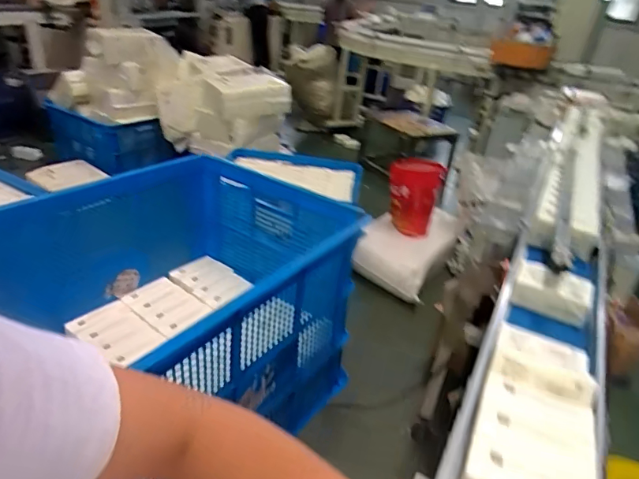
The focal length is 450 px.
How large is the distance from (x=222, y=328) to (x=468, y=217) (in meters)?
2.275

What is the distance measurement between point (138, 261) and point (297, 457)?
40.86 inches

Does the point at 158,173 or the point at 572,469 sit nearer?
the point at 572,469

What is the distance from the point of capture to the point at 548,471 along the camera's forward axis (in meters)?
0.538

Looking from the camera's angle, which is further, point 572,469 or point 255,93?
point 255,93

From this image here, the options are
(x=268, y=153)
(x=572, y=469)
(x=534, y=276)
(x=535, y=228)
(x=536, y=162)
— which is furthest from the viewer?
(x=268, y=153)

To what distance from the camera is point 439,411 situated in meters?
1.783

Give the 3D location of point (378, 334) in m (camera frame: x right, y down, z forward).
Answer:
(0.289, 0.468, 2.235)

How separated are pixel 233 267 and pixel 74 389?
112.5 cm

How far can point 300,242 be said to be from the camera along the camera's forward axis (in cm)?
119.3

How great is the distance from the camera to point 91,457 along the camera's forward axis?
24.6cm

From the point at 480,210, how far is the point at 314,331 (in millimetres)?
1885

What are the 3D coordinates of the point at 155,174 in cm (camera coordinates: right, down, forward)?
(-44.0, -17.5, 122.0)

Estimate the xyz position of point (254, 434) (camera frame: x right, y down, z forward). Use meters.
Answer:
(-0.053, 0.159, 0.371)

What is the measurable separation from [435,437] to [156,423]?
165.5 centimetres

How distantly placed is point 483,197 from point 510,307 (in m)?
1.761

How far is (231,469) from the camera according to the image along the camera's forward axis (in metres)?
0.362

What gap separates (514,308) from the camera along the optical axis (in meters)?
0.962

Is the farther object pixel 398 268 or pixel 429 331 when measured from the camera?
pixel 398 268

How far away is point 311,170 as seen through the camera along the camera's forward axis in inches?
110.24

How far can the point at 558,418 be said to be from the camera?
61.2 cm

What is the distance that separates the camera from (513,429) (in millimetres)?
589

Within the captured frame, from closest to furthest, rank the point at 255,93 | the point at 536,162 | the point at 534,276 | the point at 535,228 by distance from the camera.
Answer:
the point at 534,276 < the point at 535,228 < the point at 536,162 < the point at 255,93
